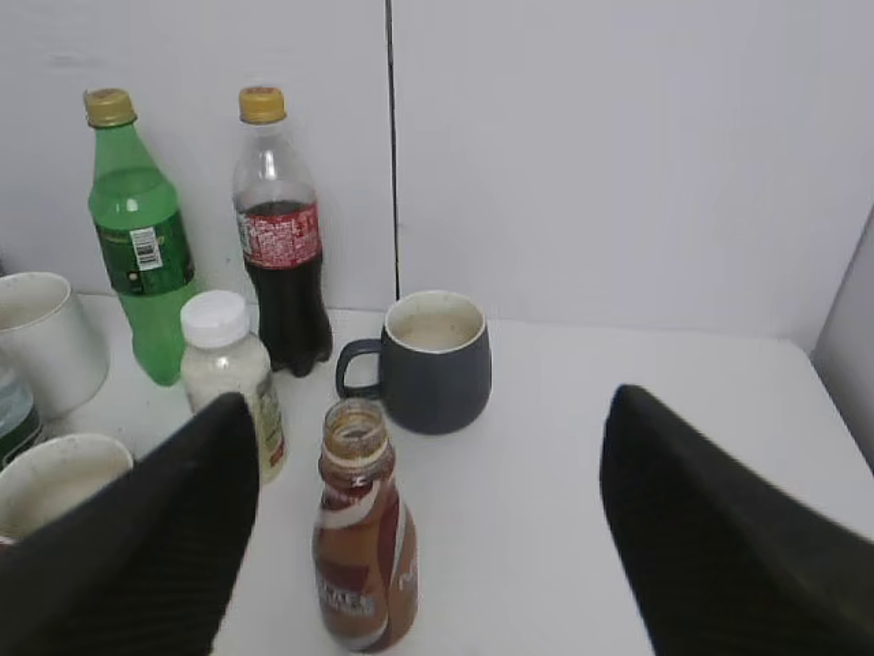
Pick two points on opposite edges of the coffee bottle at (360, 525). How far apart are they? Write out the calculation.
Actual size ≈ 5.0 cm
Edges: (315, 527), (413, 523)
Apparent size = √((413 - 315)² + (527 - 523)²) = 98 px
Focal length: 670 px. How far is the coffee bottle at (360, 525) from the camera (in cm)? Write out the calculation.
Distance from the camera = focal length × actual size / apparent size = 670 × 5.0 / 98 = 34.2 cm
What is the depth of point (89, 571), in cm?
6.9
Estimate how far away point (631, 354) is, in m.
0.579
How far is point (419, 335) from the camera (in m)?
0.531
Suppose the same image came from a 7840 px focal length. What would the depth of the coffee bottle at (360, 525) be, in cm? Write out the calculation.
Distance from the camera = focal length × actual size / apparent size = 7840 × 5.0 / 98 = 400.0 cm
